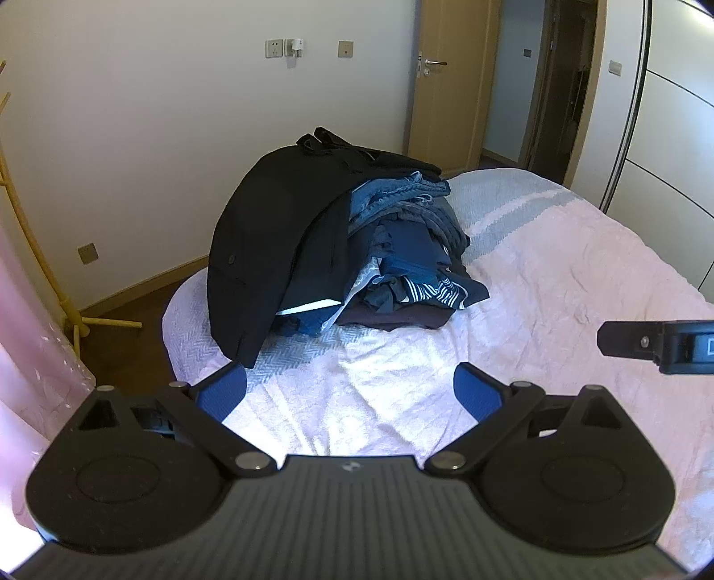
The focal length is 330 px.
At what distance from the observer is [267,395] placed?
479mm

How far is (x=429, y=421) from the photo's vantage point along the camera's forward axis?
18.85 inches

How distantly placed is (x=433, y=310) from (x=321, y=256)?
0.28 metres

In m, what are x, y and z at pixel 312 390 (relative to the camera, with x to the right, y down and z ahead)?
(-0.066, 0.149, 0.495)

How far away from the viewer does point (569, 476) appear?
49mm

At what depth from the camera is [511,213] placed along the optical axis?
0.93 meters

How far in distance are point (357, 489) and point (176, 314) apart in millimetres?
693

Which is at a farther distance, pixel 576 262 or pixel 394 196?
pixel 576 262

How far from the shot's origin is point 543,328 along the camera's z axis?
63.6cm

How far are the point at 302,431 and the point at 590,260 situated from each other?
90.4cm

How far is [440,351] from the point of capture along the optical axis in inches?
23.09

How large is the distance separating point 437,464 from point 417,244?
542mm

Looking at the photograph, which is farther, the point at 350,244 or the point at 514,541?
the point at 350,244

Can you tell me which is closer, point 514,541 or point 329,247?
point 514,541

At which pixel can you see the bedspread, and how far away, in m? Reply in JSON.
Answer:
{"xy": [558, 277], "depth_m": 0.751}

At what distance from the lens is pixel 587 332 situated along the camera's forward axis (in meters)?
0.63

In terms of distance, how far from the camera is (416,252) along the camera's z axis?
0.58m

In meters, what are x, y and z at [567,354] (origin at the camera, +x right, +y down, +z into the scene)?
(0.446, 0.129, 0.586)
